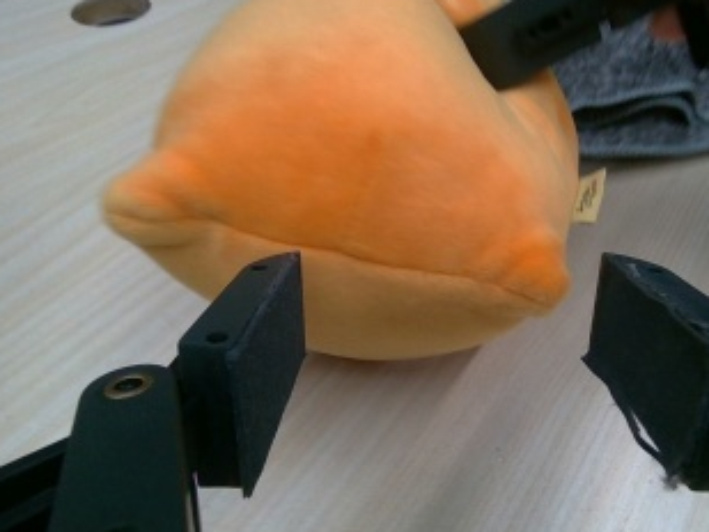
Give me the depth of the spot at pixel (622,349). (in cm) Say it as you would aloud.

Nine centimetres

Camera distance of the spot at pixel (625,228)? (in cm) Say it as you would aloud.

Twenty-one centimetres

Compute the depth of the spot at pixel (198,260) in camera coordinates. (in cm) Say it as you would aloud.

Twelve centimetres

